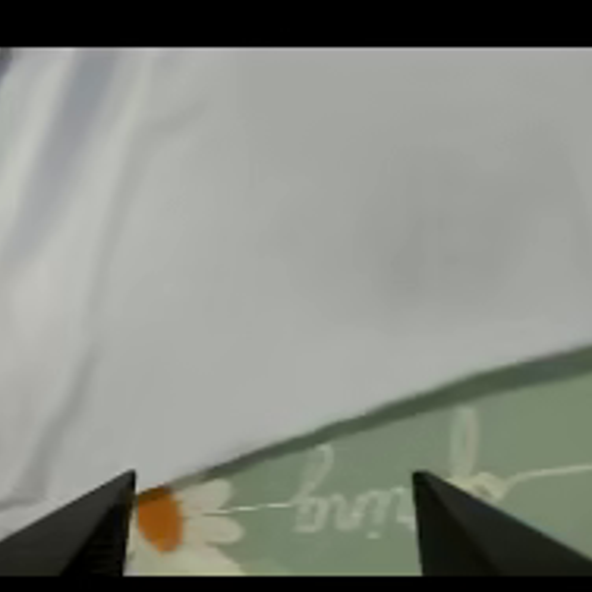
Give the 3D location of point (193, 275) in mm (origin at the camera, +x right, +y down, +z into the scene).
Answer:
(-48, -10, 339)

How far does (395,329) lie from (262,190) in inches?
3.25

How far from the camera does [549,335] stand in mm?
236

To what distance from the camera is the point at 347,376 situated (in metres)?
0.291

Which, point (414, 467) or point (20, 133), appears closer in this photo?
point (414, 467)

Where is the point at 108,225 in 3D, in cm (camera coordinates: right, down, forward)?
(-9.7, -3.6, 37.2)

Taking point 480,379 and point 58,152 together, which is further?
point 58,152

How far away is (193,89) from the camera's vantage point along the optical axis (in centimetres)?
31.8

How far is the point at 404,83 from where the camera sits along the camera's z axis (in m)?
0.254

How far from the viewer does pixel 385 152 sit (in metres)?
0.264

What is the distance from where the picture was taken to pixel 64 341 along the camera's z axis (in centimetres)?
41.9

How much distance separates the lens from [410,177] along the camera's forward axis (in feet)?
0.852

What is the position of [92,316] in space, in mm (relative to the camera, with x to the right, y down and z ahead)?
(-113, 11, 396)

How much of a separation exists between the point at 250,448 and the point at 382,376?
8.7 centimetres

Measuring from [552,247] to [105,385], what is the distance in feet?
0.857

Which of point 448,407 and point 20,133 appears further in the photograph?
point 20,133

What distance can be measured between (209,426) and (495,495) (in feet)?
0.482

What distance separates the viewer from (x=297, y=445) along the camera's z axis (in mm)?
315

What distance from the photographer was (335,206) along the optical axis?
28.3 cm

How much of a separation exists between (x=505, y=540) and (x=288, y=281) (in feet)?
0.570

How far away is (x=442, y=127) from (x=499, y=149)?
0.070ft
